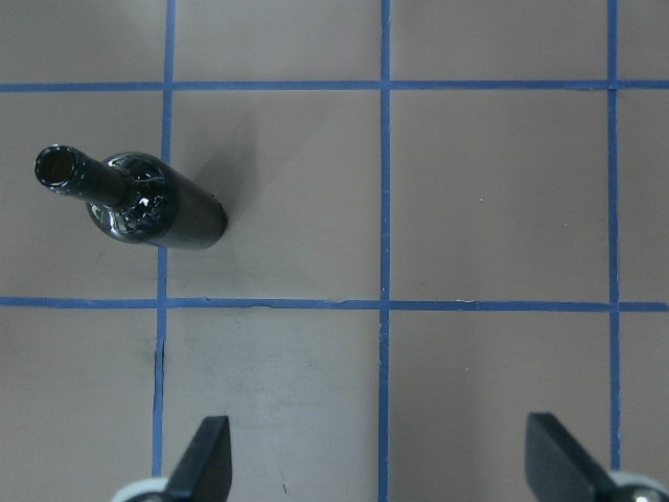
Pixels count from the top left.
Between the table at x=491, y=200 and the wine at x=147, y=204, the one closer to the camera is the wine.
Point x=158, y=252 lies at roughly 528 millimeters from the camera.
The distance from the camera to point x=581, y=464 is 115 millimeters.
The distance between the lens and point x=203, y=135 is 533 millimeters.
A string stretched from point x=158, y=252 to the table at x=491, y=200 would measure 365 millimeters.
